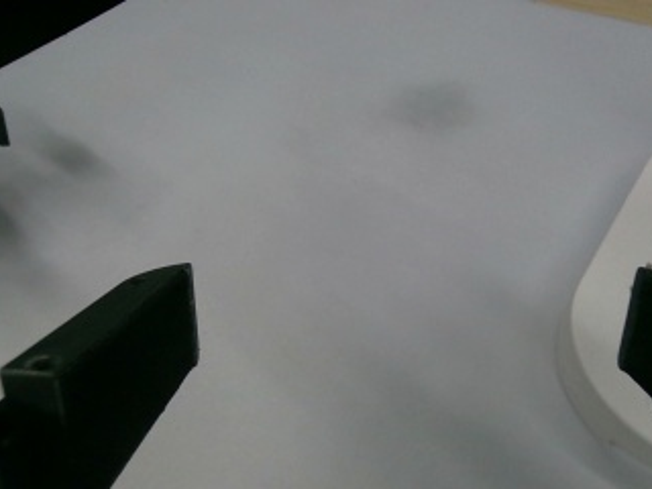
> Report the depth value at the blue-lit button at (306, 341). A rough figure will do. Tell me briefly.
I can't see the blue-lit button here.
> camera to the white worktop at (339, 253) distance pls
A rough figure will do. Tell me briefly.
256mm.
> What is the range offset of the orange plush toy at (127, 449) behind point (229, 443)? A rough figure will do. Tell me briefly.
I don't see any orange plush toy in this image.
